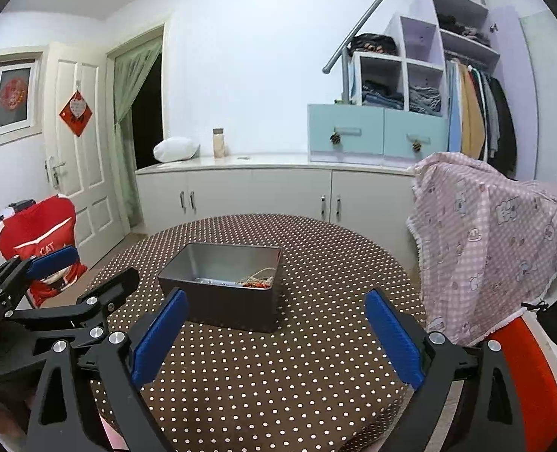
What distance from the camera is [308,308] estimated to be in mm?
289

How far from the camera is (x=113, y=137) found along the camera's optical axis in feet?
5.800

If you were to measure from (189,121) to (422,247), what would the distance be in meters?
1.682

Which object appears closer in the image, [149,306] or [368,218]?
[149,306]

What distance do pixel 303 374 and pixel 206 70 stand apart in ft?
5.785

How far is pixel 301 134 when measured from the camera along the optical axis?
4.585 feet

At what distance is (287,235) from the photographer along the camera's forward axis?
1.629ft

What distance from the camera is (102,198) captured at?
173.1 centimetres

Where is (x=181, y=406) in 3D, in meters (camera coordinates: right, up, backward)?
(-0.090, -0.170, -0.156)

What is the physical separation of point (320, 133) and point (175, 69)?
4.220 ft

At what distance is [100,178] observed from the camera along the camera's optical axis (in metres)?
1.682

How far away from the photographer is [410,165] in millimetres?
990

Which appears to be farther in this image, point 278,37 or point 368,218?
point 278,37

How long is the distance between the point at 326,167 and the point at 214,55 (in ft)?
3.845

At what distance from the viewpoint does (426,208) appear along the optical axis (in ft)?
2.971

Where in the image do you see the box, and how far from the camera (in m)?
(220, 308), 0.241 m

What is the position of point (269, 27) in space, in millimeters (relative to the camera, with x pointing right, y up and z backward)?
(-54, 1313, -1124)

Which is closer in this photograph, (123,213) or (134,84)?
(134,84)
